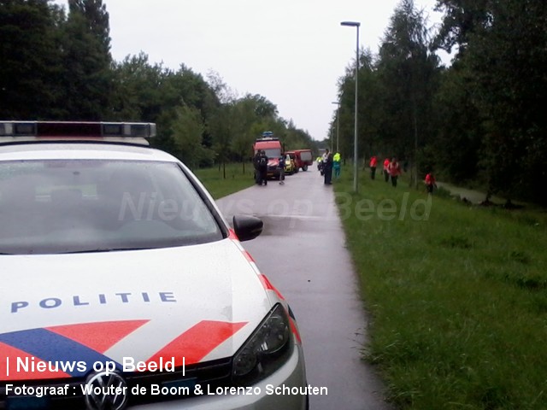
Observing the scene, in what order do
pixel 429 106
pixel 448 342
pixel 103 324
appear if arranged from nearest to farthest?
1. pixel 103 324
2. pixel 448 342
3. pixel 429 106

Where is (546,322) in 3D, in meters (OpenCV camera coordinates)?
(2.59, 1.12, 6.64)

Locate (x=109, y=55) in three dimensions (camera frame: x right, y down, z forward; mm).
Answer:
(-15482, -14108, 66188)

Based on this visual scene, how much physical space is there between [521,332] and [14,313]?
465 cm

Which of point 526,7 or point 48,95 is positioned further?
point 48,95

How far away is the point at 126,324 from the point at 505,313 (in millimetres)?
5016

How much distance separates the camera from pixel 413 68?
1486 inches

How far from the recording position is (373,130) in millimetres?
40719

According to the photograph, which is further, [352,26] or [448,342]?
[352,26]

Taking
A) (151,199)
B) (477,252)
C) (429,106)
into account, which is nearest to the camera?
(151,199)

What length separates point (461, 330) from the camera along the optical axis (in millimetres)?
6164

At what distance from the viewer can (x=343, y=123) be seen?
5003 centimetres

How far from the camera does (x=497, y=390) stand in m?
4.66

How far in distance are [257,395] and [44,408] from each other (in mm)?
866

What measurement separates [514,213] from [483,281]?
18.7 metres

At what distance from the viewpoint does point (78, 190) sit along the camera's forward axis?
4.56 meters

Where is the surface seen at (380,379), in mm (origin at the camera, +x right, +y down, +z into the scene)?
(800, 1304, 5219)

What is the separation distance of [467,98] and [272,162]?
17.1m

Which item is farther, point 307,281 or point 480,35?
point 480,35

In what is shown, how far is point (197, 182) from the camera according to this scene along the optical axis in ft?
16.4

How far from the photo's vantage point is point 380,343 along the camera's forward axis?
5.84 meters

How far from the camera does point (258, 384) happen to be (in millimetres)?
3037

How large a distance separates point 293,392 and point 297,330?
0.60 meters
